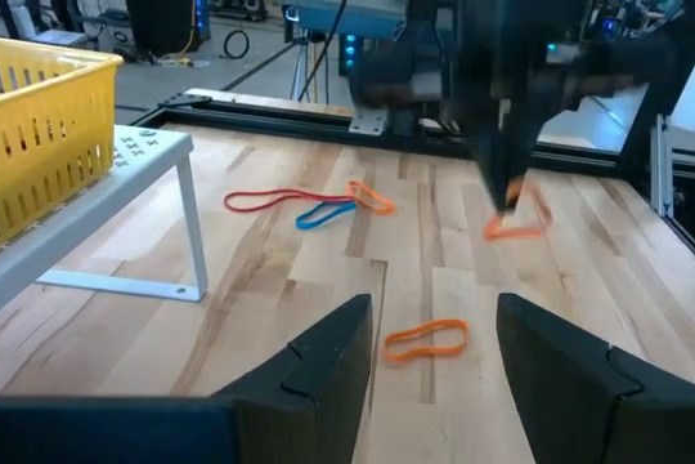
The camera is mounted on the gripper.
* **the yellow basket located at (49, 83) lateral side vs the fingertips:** left
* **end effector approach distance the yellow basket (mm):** 78
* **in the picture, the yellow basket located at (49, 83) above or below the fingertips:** above
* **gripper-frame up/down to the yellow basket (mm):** up 56
